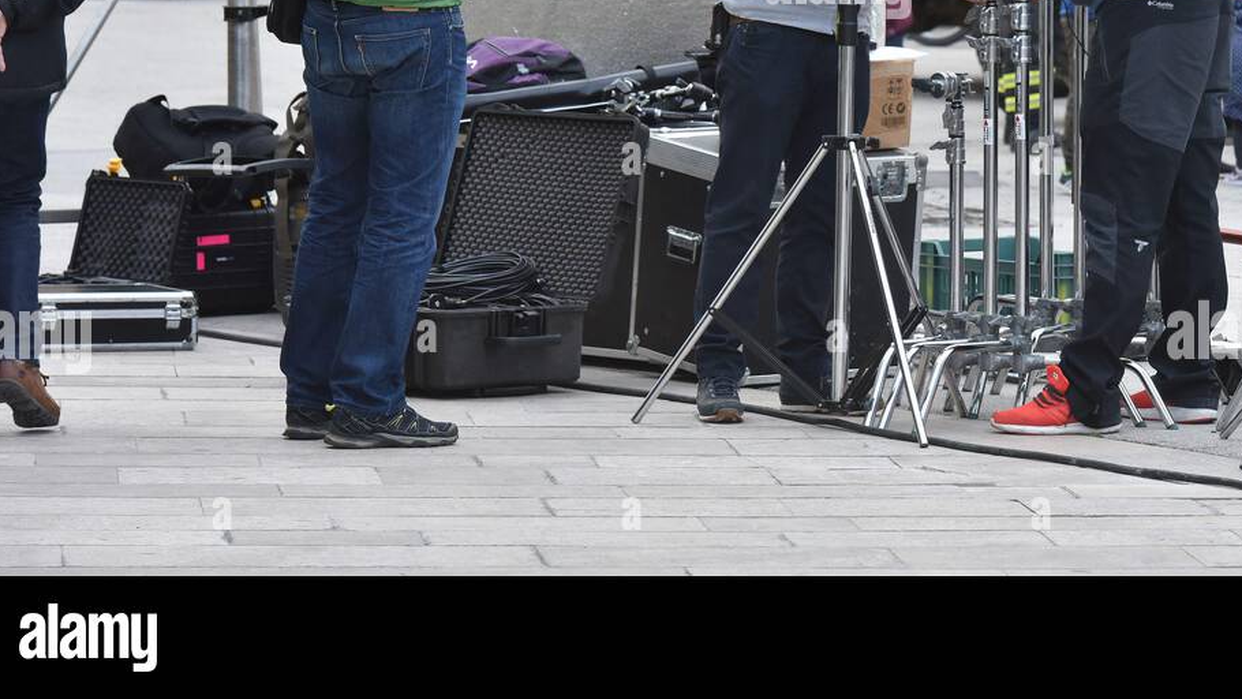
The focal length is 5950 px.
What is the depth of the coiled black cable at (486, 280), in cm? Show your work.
Endpoints: (423, 291), (544, 286)
Real size: about 32.4 cm
Size in the image = sqrt((544 - 423)^2 + (291 - 286)^2) = 121 px
Depth = focal length * real size / size in the image = 5950 * 32.4 / 121 = 1593.2 cm
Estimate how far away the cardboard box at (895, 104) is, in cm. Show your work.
Endpoints: (896, 46), (885, 148)
Real size: about 29.2 cm
Size in the image = sqrt((896 - 885)^2 + (148 - 46)^2) = 103 px
Depth = focal length * real size / size in the image = 5950 * 29.2 / 103 = 1686.8 cm
